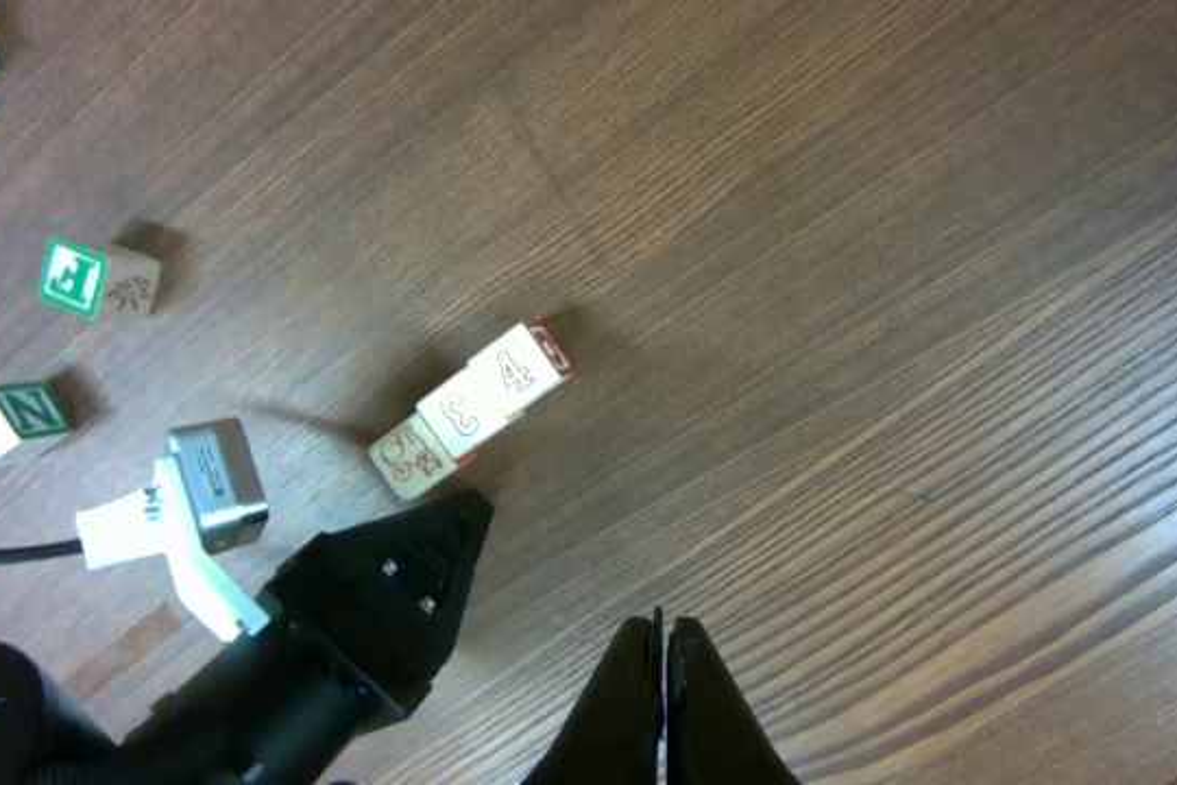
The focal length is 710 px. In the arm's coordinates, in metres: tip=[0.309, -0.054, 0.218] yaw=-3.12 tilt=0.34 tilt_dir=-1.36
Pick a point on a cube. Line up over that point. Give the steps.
Cube: at (22, 424)
Spot straight below the gripper: (698, 418)
Gap right in the picture: about -0.316 m
Gap up in the picture: about -0.006 m
Picture right, in the arm's axes = (cos(yaw), sin(yaw)) = (cos(-3.12), sin(-3.12)) = (-1.000, -0.022)
Picture up, in the arm's axes = (-sin(yaw), cos(yaw)) = (0.022, -1.000)
Move = gap right * picture right + gap up * picture up = -0.316 * (-1.000, -0.022) + (-0.006) * (0.022, -1.000) = (0.316, 0.013) m
Goal = tip + move = (0.309, -0.054) + (0.316, 0.013) = (0.625, -0.041) m
Length of the move = sqrt(0.316^2 + 0.013^2) = 0.316 m
Lined up to begin with (within 0.02 m)? 0.316 >= 0.02, so no
